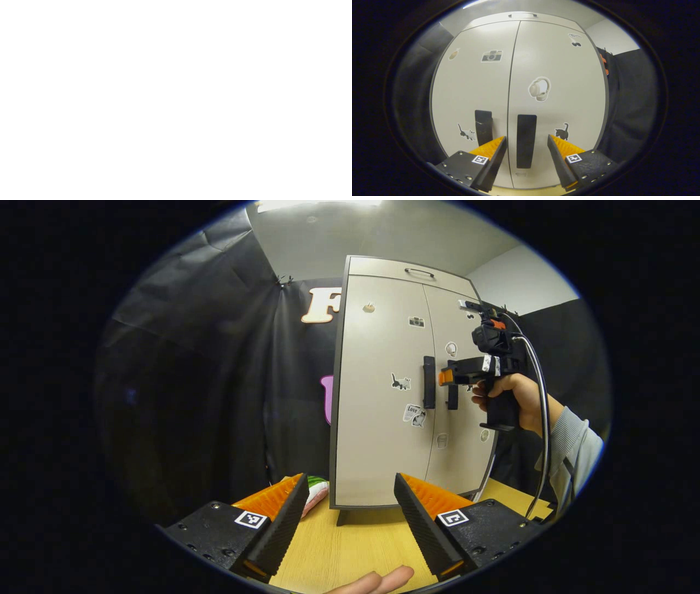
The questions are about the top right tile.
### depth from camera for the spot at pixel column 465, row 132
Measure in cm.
16.3

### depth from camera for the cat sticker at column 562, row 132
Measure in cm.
17.4

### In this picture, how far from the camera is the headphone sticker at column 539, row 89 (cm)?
17.5

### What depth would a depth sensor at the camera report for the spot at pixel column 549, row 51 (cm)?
17.8

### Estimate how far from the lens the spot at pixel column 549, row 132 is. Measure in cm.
17.3

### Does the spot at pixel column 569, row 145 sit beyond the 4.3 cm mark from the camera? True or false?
true

